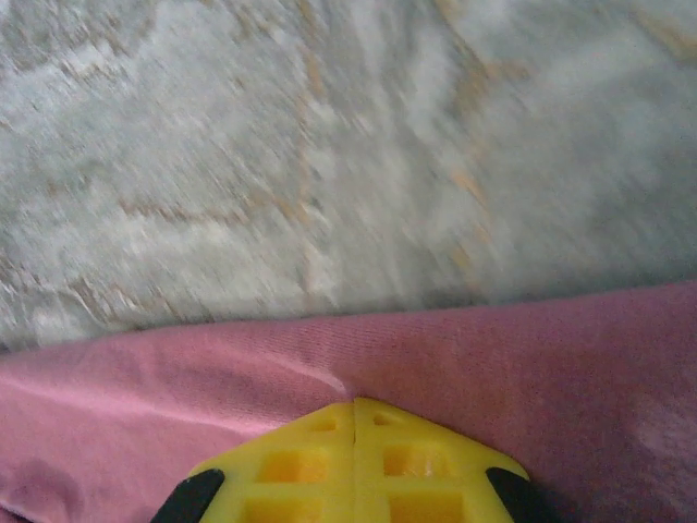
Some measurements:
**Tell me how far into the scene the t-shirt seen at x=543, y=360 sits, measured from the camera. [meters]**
about 0.068 meters

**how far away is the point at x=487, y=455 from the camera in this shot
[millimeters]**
about 67 millimeters

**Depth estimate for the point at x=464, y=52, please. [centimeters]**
about 6.8 centimeters

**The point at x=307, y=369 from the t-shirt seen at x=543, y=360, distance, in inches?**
about 2.0 inches

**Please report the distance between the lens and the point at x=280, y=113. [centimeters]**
about 9.0 centimeters

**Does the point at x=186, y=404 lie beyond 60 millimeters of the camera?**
yes

